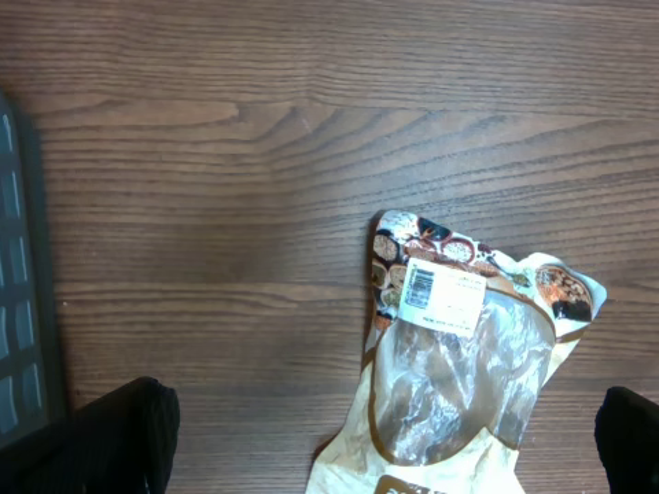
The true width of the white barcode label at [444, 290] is 4.8 centimeters.
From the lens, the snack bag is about 27.2 centimeters away.
